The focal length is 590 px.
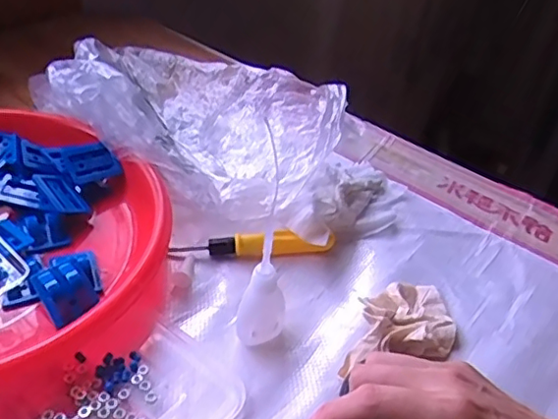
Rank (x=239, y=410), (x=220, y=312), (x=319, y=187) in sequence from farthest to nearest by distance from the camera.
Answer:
(x=319, y=187)
(x=220, y=312)
(x=239, y=410)

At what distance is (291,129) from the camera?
517 millimetres

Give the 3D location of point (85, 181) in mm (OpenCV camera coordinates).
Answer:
(-165, -24, 505)

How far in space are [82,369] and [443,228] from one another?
32.6 centimetres

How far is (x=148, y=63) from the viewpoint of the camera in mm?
617

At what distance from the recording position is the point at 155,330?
16.10 inches

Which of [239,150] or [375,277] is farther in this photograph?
[239,150]

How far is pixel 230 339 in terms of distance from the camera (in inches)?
16.26

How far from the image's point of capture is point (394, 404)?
0.309m

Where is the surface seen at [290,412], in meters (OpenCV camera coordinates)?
(0.007, 0.127, 0.373)

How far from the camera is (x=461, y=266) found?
1.637 feet

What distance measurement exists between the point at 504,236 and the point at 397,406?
0.279 m

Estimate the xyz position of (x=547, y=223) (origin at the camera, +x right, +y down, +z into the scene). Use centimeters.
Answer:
(25.0, 1.3, 55.7)

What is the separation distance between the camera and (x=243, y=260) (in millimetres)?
476

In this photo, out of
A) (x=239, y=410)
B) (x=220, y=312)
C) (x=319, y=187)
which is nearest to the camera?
(x=239, y=410)

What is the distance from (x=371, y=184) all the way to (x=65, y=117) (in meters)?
0.289

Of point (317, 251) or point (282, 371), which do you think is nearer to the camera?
point (282, 371)

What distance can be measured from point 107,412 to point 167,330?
7.2 centimetres

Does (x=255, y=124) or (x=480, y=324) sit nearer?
(x=480, y=324)

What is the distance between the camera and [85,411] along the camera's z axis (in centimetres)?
35.4

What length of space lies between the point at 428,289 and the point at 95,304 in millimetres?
250

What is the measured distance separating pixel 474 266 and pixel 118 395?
0.304m

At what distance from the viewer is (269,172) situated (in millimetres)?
506
